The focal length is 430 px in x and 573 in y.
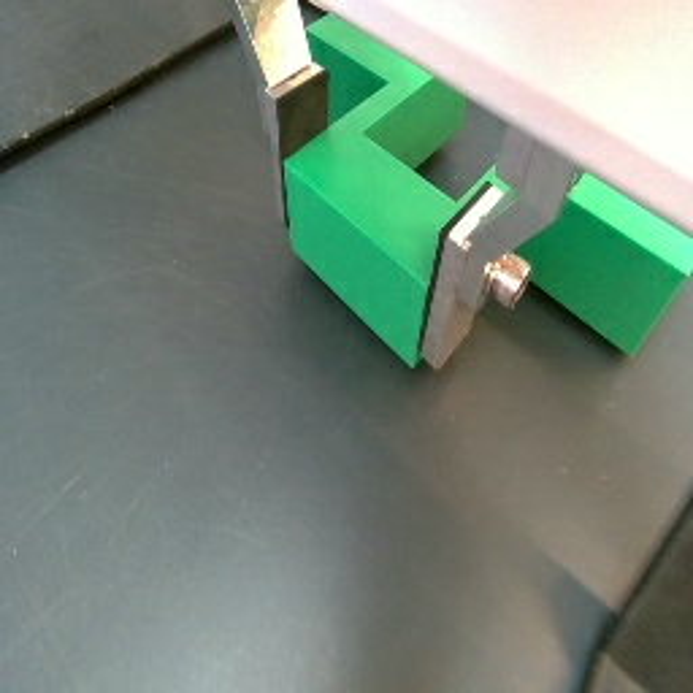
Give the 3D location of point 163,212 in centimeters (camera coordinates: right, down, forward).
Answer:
(-7.7, -4.5, 18.7)

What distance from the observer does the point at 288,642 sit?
0.11 meters

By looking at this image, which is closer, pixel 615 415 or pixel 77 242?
pixel 615 415

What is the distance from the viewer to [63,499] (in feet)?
0.41

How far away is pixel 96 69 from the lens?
0.22 m

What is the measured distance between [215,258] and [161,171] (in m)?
0.06

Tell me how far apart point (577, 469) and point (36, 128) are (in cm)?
25.9

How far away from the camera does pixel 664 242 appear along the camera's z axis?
0.443 feet

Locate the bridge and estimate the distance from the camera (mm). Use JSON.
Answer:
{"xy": [366, 231], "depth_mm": 137}

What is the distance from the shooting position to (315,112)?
0.15 m

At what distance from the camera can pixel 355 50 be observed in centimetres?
19.3

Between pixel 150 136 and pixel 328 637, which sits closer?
pixel 328 637

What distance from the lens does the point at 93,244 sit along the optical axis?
0.18 meters

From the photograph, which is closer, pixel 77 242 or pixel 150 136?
pixel 77 242

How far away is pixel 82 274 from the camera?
0.17m

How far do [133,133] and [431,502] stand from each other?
20.1cm

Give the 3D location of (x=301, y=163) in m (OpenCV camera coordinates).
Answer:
(-0.013, -0.050, 0.152)

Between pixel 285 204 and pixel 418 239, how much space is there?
0.191 ft
